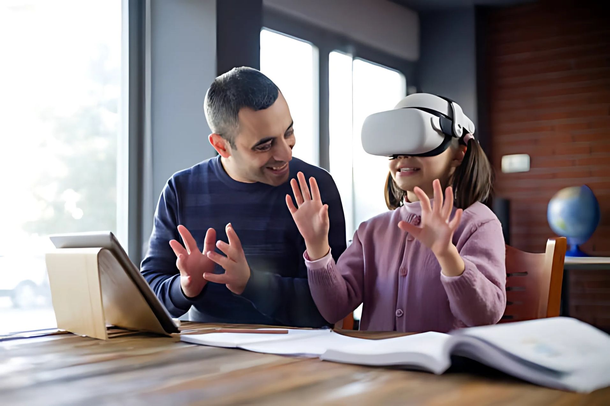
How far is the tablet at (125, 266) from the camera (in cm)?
99.8
